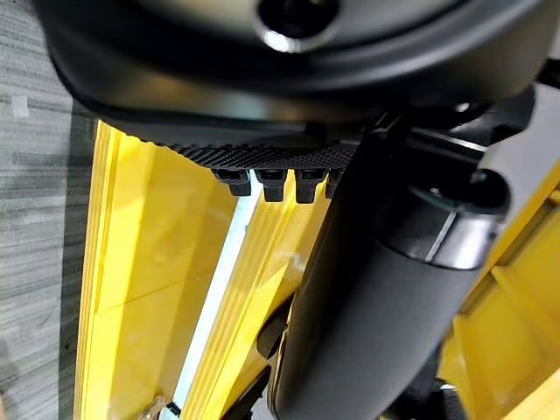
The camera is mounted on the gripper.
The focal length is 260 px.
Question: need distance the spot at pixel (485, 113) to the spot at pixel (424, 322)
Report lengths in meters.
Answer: Estimated: 0.048 meters.

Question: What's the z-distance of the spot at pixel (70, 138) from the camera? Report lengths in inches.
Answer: That's 25.6 inches.

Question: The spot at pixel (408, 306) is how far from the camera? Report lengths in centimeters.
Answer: 6.2 centimeters.

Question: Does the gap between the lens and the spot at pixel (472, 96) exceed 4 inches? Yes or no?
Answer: No.

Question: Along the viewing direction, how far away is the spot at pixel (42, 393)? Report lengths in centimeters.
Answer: It's roughly 92.5 centimeters from the lens.

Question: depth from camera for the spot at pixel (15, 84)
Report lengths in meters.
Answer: Approximately 0.520 meters.

